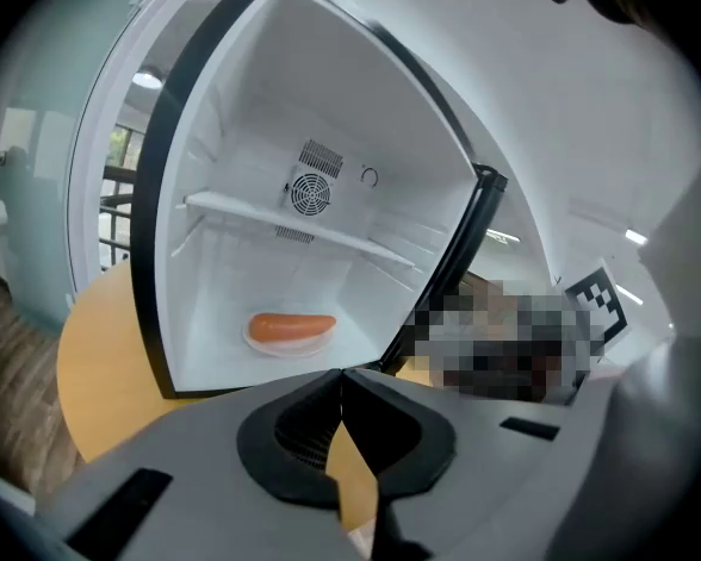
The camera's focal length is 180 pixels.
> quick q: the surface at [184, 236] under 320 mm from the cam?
Yes.
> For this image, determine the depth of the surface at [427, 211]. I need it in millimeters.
333
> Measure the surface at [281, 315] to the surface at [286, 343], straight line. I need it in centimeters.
5.1
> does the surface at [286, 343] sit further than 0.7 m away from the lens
No.
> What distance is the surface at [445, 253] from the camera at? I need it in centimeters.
31.8
